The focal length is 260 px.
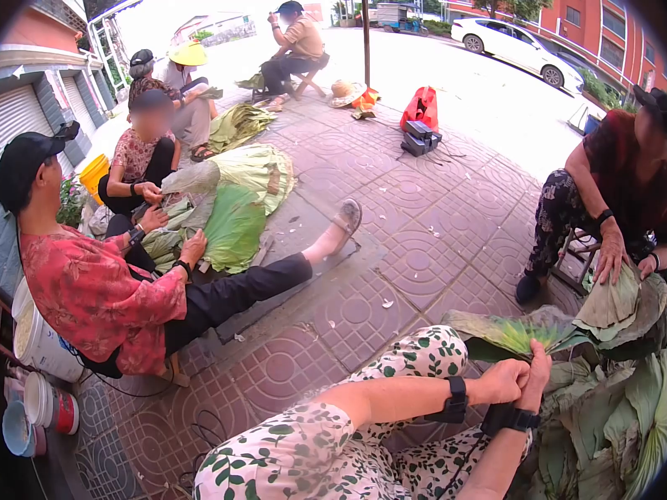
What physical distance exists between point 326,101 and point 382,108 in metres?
0.52

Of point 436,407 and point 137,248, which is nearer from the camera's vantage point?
point 436,407

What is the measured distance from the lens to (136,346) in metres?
0.48

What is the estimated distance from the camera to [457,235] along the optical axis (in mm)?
1056

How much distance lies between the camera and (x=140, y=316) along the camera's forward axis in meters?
0.45

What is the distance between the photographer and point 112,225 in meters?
0.72

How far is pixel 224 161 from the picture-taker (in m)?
1.13

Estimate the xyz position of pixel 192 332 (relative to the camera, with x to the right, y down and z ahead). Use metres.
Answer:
(-0.418, 0.241, 0.652)

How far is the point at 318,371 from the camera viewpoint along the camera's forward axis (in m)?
0.73

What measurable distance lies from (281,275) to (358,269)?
0.30 m

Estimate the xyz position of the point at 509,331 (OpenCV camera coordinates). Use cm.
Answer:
(35.5, 15.9, 41.0)

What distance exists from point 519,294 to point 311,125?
1.76 meters

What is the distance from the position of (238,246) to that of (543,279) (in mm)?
1199

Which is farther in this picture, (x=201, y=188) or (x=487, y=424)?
(x=201, y=188)

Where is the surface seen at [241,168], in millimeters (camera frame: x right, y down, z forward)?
(-437, -392, 1129)

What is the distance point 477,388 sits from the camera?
294mm

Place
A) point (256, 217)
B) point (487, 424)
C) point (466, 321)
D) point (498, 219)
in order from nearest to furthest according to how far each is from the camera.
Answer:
point (487, 424) → point (466, 321) → point (256, 217) → point (498, 219)

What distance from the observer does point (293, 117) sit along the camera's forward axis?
1.93 m

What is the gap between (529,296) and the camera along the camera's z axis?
0.86 metres

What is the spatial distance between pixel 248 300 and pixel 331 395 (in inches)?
21.13

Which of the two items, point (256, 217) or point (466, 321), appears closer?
point (466, 321)

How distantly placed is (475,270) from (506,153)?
136.0cm

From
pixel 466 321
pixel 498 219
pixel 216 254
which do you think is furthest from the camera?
pixel 498 219
